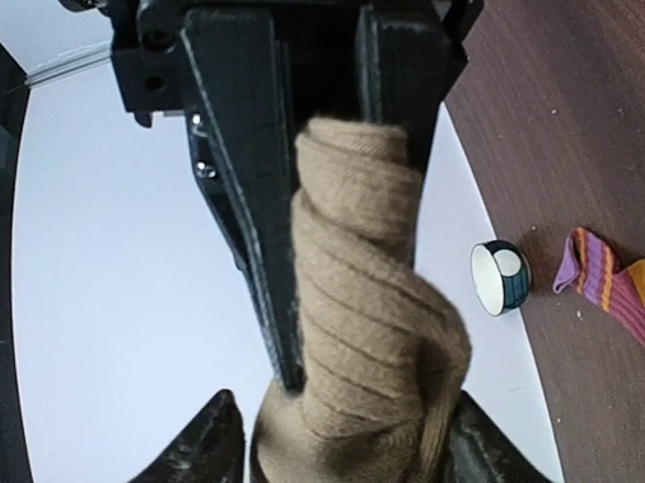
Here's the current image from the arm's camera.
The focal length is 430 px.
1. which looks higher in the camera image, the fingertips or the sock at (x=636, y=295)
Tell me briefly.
In the camera image, the sock at (x=636, y=295) appears higher than the fingertips.
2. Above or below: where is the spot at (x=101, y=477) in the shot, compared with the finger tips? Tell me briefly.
In the shot, the spot at (x=101, y=477) is below the finger tips.
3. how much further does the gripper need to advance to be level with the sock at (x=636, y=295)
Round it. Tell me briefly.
About 21cm along the axis.
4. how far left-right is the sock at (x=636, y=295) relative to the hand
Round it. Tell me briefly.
Should be 29cm right.
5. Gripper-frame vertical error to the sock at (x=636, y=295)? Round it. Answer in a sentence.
Move the gripper 14cm down.
